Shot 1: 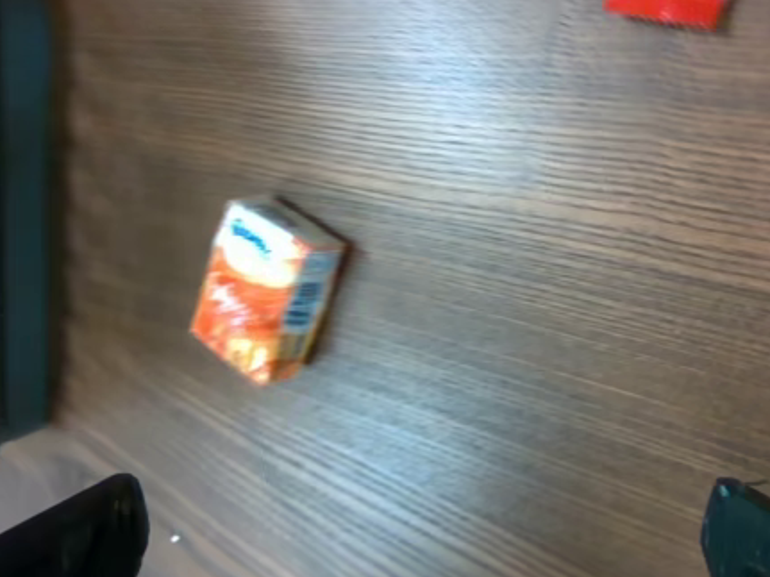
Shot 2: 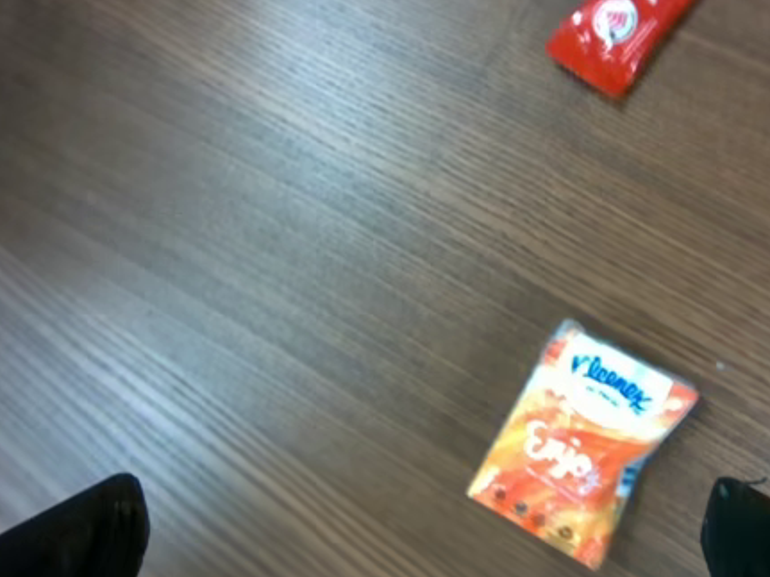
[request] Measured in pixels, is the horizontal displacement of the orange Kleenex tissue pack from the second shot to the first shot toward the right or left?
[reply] Left
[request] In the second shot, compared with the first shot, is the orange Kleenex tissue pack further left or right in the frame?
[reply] Right
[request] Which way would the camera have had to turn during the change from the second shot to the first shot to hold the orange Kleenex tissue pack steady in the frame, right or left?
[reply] Left
